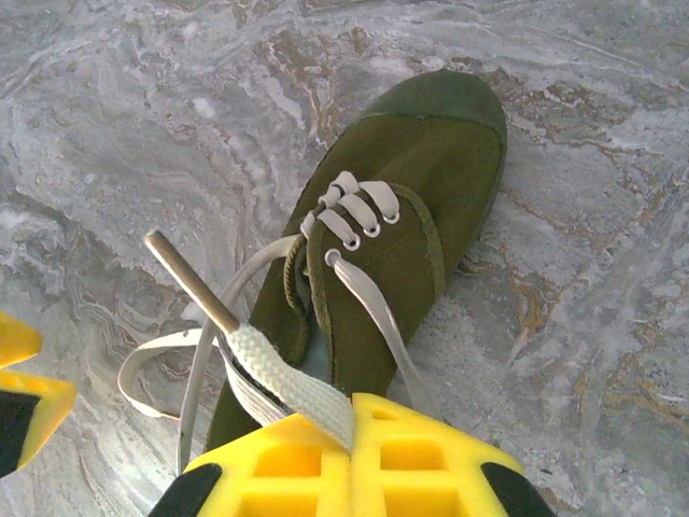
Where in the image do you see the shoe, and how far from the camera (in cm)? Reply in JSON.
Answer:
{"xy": [420, 172], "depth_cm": 20.6}

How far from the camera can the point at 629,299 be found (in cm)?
20.1

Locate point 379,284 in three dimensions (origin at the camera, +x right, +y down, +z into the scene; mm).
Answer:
(14, 11, 180)

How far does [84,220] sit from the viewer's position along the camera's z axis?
33.5 centimetres

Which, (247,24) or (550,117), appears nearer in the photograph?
(550,117)

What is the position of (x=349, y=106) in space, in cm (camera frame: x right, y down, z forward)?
(0.2, -11.0, 30.3)

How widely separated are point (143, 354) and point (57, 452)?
77mm

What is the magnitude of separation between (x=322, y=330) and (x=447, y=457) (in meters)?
0.113

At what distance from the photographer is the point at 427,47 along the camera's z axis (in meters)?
0.304

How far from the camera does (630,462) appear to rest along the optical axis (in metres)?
0.177

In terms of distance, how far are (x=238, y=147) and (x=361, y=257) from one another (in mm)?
181

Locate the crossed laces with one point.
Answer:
[355,210]

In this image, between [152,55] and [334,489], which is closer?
[334,489]

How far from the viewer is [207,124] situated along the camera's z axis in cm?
33.8

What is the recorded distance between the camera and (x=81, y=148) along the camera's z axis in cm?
37.4

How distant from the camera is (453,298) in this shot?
0.742 feet

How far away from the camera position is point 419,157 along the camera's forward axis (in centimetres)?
21.2

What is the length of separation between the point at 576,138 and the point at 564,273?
0.085m

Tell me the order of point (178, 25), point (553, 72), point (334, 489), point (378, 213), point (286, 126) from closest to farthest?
point (334, 489) → point (378, 213) → point (553, 72) → point (286, 126) → point (178, 25)
